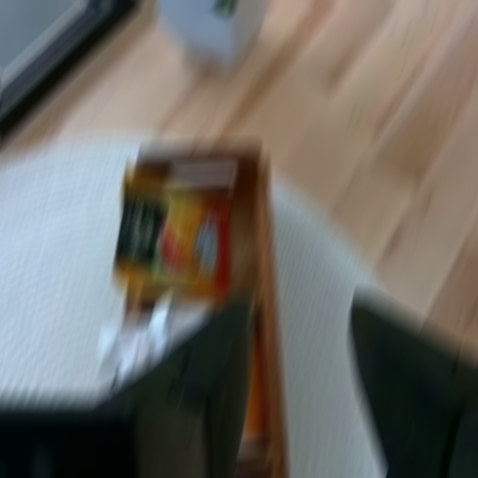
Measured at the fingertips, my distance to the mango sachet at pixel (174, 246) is 6 in.
